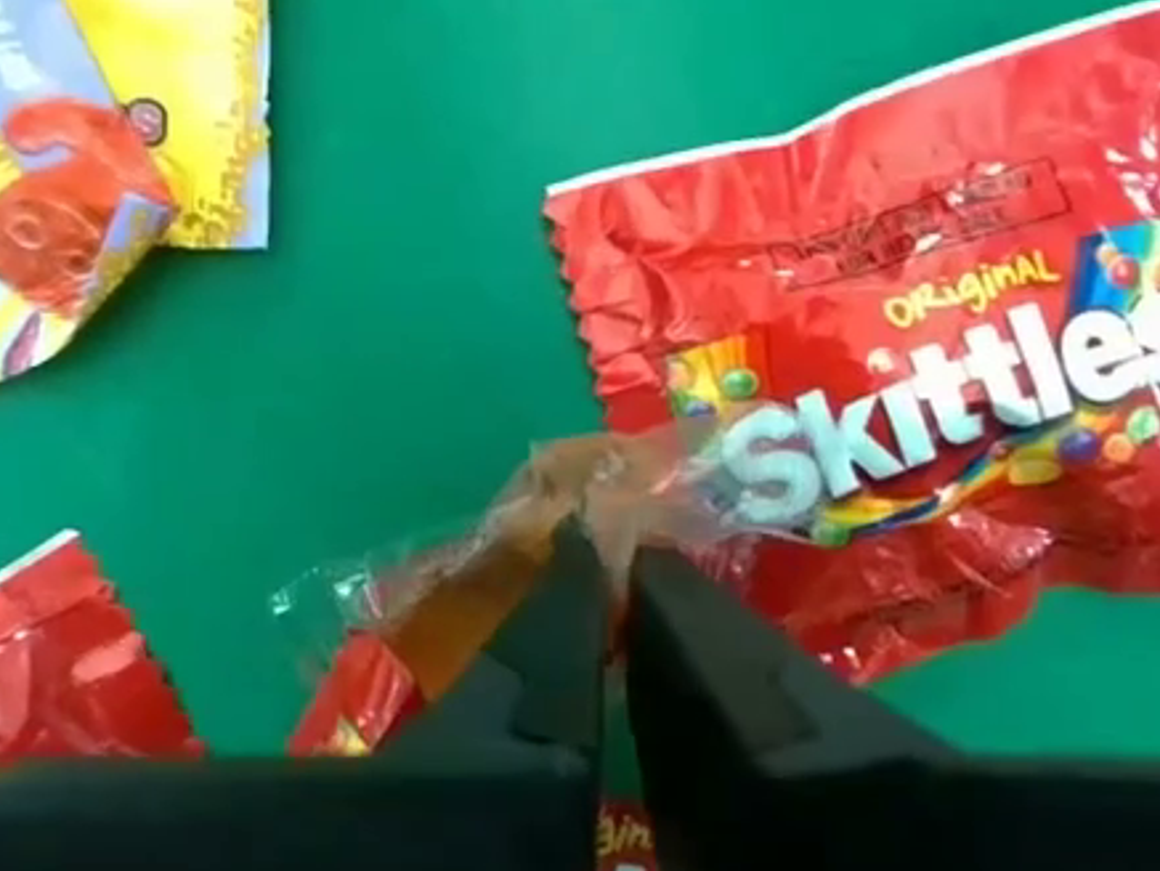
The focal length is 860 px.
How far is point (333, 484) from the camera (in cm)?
10.9
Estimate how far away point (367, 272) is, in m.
0.108
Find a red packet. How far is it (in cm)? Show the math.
Location: (956, 285)
Endpoints: (879, 92), (1028, 607)
Span in pixels = √((1028 - 879)² + (607 - 92)²) = 536 px
Real span ≈ 6.8 cm
Depth = focal length × real span / span in pixels = 860 × 6.8 / 536 = 10.9 cm
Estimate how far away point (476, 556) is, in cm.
10.7
